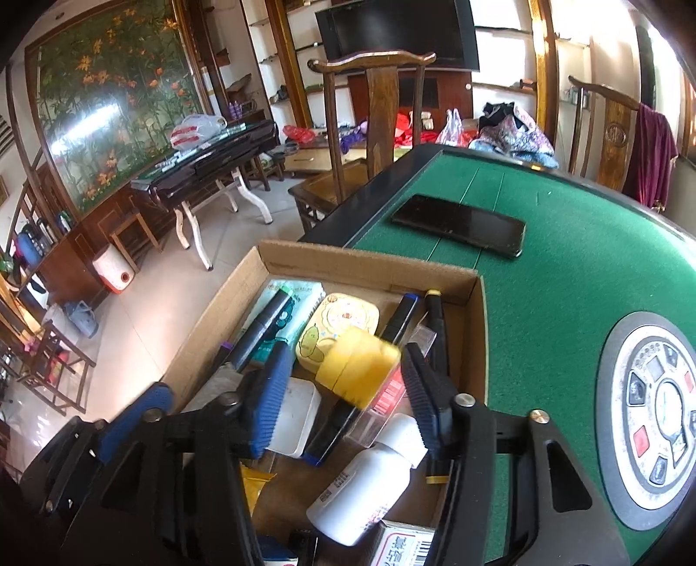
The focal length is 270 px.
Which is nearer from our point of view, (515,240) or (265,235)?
(515,240)

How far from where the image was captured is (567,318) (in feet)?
0.574

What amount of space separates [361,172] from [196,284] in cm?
123.3

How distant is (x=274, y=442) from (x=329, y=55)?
249.4cm

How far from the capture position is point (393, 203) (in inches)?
13.42

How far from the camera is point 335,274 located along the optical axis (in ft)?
0.750

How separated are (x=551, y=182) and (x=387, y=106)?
52.7 cm

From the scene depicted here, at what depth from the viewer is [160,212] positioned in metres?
2.043

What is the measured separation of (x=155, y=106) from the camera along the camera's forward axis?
174.1 centimetres

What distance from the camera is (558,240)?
243mm

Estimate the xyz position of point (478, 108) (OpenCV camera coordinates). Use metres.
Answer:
(0.997, -1.303, 1.493)

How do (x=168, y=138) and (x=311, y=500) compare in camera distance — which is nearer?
(x=311, y=500)

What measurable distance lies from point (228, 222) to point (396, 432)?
225.3 cm

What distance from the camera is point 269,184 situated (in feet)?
7.957

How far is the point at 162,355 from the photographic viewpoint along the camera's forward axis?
3.861ft

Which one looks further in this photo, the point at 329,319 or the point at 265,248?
the point at 265,248

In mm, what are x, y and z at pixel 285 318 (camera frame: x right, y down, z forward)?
(-42, 25, 187)

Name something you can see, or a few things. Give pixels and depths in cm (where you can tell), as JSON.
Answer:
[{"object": "blurred yellow roll", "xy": [356, 370], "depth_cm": 14.1}, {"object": "white case", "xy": [293, 413], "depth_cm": 13.9}, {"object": "tissue pack", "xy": [295, 295], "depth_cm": 20.1}, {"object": "wooden chair", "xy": [373, 113], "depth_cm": 66.2}, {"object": "yellow cartoon case", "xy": [337, 324]}, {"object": "black phone", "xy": [459, 224], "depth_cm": 27.5}]
